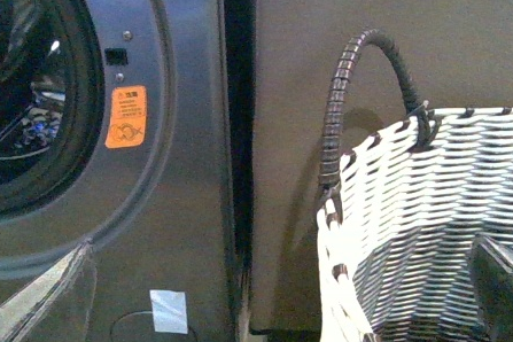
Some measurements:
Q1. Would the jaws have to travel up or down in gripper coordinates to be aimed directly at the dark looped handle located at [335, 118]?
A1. down

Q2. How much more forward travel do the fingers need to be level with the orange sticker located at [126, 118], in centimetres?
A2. approx. 30.0 centimetres

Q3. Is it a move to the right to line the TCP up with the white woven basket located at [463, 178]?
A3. yes

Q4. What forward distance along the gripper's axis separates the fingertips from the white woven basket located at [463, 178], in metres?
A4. approx. 0.260 metres

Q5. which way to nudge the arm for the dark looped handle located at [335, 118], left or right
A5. right

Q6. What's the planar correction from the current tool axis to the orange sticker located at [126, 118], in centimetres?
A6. left: 10.7 centimetres; down: 11.7 centimetres

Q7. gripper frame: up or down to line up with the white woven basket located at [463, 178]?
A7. down

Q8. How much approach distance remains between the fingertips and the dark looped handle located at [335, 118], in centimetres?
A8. approx. 16.7 centimetres

